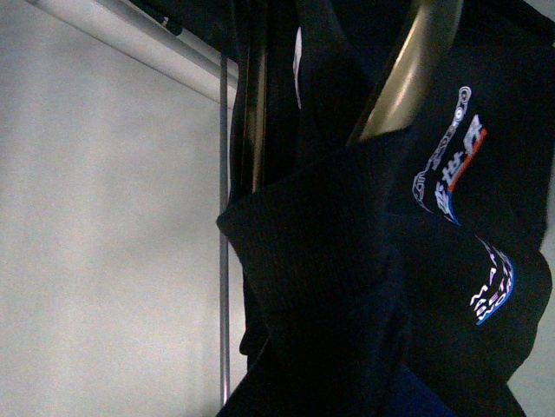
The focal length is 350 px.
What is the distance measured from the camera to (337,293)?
0.06 metres

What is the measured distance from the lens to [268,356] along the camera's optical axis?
0.07m

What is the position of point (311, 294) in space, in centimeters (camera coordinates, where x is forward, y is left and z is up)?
(6.1, -0.6, -1.4)

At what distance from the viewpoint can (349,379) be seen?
2.45 inches

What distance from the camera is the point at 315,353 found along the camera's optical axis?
0.203ft

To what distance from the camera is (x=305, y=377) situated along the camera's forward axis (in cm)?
6.2

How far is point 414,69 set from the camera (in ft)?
0.20

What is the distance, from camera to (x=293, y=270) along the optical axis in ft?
0.20

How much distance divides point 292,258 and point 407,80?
37 millimetres

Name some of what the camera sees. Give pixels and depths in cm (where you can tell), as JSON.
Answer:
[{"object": "brass wire coat hanger", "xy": [408, 79]}, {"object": "clothes", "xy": [347, 261], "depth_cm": 5.9}]

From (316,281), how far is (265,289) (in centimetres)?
1.0

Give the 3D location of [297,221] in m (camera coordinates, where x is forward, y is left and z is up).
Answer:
(0.060, -0.003, -0.001)

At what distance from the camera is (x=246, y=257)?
0.07 meters
